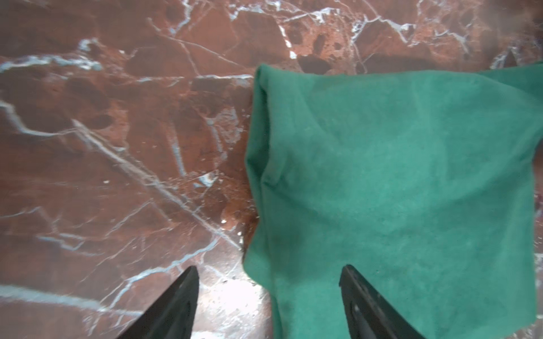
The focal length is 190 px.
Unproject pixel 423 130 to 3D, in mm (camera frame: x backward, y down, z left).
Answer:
(-144, -27, -116)

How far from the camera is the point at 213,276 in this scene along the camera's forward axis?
0.482ft

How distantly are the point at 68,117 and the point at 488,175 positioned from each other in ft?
1.018

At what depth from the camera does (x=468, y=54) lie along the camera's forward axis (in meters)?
0.216

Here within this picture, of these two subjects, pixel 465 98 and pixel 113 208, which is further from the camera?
pixel 465 98

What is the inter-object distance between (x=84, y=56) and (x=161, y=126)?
0.062 meters

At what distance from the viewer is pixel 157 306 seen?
68mm

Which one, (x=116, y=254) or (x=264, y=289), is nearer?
(x=116, y=254)

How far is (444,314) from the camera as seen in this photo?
0.139 m

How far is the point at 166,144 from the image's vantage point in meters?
0.140

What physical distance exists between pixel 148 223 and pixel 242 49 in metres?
0.143

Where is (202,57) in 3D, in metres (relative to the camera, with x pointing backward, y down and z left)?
(-0.146, -0.079, 0.052)

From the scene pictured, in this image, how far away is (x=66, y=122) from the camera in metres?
0.125

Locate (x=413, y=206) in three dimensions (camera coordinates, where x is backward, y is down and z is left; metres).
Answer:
(-0.142, 0.027, -0.107)

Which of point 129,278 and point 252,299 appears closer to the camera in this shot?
point 129,278

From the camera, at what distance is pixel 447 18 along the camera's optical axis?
0.209 metres

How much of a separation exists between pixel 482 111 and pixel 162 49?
0.256m

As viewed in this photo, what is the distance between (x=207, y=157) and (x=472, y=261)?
0.708ft

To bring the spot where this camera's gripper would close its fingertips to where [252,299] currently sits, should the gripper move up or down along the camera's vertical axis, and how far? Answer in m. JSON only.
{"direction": "down", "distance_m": 0.048}

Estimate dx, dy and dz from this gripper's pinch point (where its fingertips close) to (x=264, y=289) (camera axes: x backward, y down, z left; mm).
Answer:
(-62, 42, 5)

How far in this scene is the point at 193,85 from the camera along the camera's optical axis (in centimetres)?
14.4

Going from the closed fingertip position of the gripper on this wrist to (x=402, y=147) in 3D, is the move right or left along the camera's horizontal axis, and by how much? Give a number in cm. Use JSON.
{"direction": "right", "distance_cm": 9.6}

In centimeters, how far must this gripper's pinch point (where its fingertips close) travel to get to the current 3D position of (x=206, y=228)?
7.1

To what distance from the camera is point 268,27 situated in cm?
15.9

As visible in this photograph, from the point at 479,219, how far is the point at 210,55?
241mm
